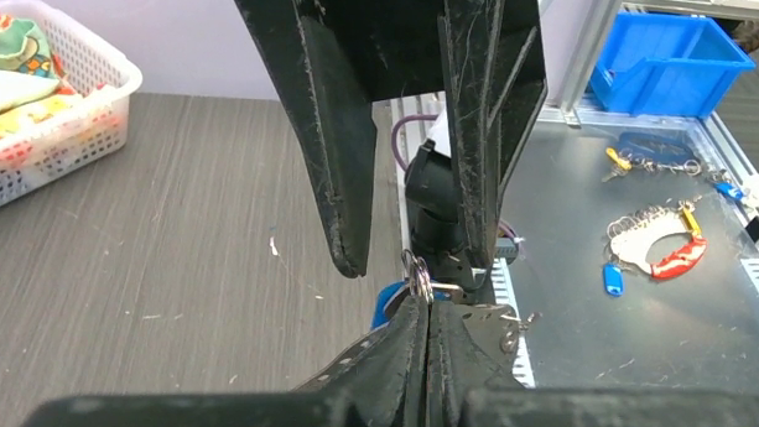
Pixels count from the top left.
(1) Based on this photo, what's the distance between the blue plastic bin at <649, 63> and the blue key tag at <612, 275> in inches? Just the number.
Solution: 15.0
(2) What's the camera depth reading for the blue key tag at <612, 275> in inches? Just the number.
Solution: 26.3
